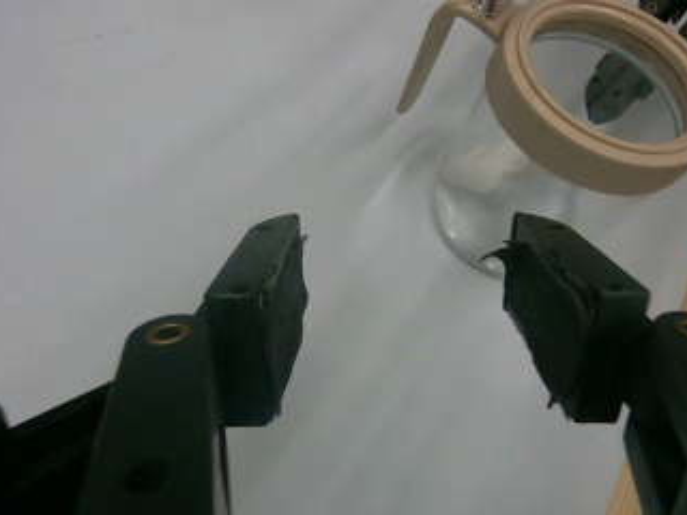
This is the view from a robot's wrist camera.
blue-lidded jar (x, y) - Blue-lidded jar not visible
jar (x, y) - column 563, row 138
